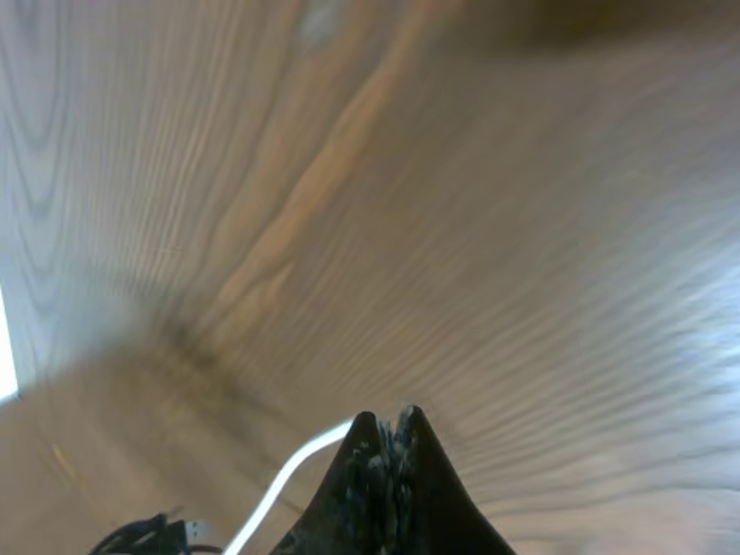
Operator: The point at (335,386) to the point at (688,110), how far (m)? Digits only.
Robot: 0.213
Operator: The point at (67,110) to the point at (2,104), how far (m)? Digits only.
Robot: 0.117
Operator: The point at (565,119) to the point at (290,309), how far (m)? Digits only.
Robot: 0.176
Operator: Tell me how far into the scene the point at (67,110) sits, measured from the camera. Give it in m. Digits only.
Robot: 0.339
Operator: nearer the camera? the point at (688,110) or the point at (290,309)
Robot: point at (688,110)
